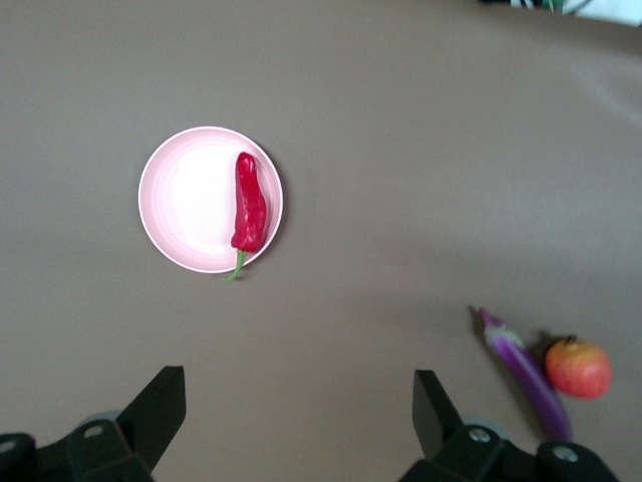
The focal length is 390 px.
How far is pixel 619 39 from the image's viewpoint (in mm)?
528

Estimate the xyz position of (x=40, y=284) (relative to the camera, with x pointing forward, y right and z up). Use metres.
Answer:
(0.567, -0.418, -0.058)

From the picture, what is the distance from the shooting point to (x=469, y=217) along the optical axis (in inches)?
21.75

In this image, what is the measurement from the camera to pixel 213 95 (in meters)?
0.540

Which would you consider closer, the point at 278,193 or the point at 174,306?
the point at 278,193

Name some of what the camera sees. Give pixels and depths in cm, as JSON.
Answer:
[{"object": "chili", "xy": [248, 205], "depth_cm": 51.2}, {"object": "pink plate", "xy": [191, 201], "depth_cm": 55.1}, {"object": "apple", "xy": [578, 368], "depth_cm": 50.7}, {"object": "eggplant", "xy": [527, 367], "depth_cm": 53.3}]

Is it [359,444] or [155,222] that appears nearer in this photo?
[155,222]

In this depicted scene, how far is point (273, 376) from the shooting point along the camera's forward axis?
22.71 inches

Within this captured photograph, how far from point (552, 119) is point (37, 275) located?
2.533 ft

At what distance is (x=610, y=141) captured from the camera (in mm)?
540

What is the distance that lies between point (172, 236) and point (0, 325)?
29.7 centimetres

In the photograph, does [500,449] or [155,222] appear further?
[155,222]

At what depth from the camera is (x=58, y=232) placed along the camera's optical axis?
22.04 inches

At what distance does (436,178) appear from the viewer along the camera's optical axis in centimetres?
54.8

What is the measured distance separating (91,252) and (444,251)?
0.512 metres

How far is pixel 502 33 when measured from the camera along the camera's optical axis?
52.9cm

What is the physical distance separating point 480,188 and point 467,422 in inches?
13.71

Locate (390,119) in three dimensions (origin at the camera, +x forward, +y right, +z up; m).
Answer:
(0.541, 0.093, 0.175)
